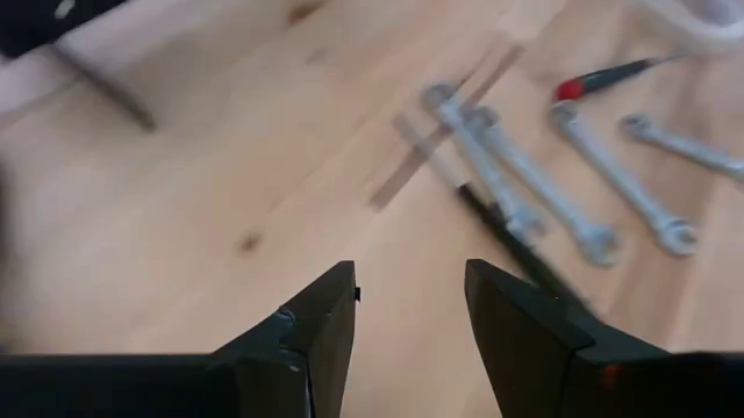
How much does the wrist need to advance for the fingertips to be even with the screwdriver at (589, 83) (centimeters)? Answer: 19.6 cm.
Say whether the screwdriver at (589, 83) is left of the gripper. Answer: Nope.
